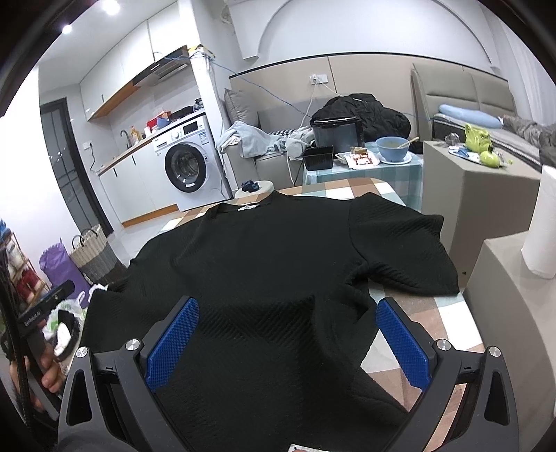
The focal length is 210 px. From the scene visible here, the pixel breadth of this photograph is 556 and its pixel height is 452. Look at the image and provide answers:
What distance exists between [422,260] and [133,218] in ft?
10.929

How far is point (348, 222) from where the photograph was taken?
0.371 m

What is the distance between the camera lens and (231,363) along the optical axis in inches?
8.14

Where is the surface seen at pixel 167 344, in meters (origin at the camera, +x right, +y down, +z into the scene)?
(-0.051, 0.044, 0.072)

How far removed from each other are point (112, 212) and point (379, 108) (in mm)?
3602

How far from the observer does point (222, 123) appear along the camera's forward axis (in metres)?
1.700

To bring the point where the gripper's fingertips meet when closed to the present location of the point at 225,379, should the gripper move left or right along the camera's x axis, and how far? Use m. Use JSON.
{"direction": "left", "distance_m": 0.069}

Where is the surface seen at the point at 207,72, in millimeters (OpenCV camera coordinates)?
(-782, -1660, 1519)

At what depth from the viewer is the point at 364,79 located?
6.270ft

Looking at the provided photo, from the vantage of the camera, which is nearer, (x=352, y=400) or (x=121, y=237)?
(x=352, y=400)

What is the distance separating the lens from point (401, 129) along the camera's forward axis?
126.9cm

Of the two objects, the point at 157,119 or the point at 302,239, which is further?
the point at 157,119

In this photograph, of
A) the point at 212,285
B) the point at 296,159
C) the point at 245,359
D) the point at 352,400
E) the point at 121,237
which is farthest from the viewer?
the point at 121,237

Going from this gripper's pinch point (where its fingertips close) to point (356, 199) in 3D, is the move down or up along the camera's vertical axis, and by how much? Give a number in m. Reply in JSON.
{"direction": "up", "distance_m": 0.122}

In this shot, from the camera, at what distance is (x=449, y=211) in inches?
20.63

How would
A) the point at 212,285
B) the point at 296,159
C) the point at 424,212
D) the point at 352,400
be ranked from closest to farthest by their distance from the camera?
the point at 352,400
the point at 212,285
the point at 424,212
the point at 296,159

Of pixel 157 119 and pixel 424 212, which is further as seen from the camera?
pixel 157 119

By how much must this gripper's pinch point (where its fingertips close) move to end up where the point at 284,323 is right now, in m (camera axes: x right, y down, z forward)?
(-0.004, 0.061, 0.104)

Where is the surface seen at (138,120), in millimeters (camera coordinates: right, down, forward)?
(-2175, -1746, 2184)

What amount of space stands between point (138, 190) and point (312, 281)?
286.4 cm

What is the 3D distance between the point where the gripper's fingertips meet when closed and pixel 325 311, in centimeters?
10.6

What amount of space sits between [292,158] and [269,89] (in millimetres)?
1330

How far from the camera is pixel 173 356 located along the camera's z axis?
74mm

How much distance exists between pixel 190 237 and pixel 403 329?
1.627 feet

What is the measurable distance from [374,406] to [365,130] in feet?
5.151

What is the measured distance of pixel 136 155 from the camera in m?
1.967

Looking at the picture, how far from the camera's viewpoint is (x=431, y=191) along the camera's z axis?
68.3 centimetres
